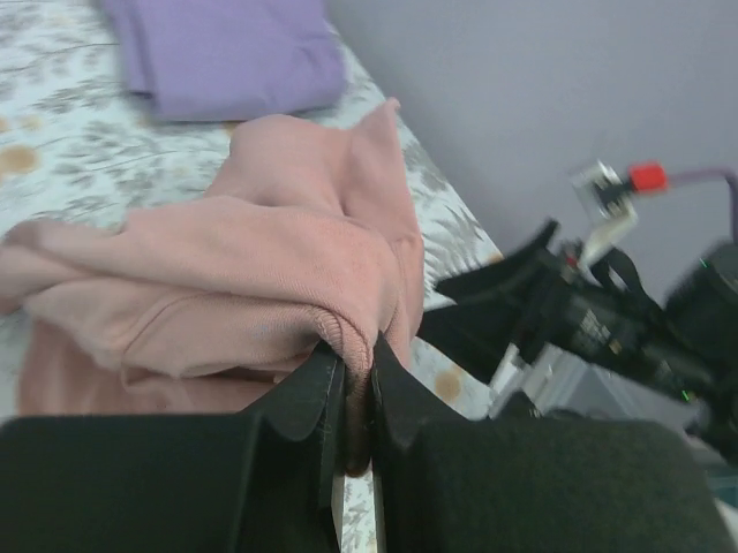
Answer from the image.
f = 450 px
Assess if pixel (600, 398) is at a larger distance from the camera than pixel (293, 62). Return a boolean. True
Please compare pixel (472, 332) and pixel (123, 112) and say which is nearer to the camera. Pixel (472, 332).
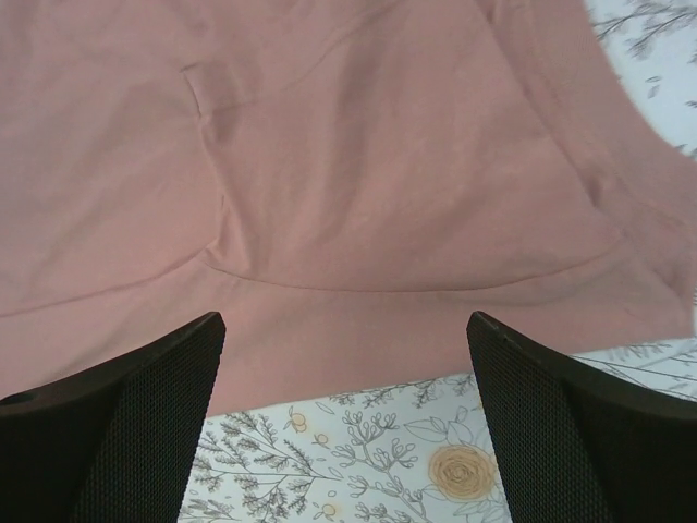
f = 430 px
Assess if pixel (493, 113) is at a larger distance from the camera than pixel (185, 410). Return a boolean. True
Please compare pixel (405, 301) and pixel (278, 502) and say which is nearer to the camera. Pixel (405, 301).
